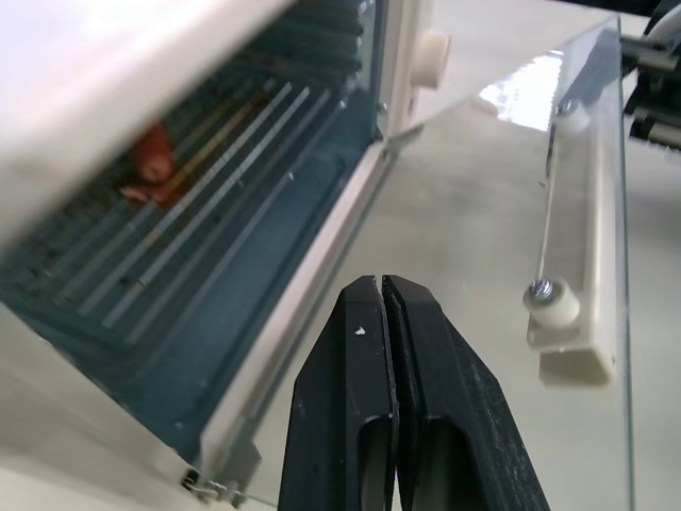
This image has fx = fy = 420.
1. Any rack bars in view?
Yes.
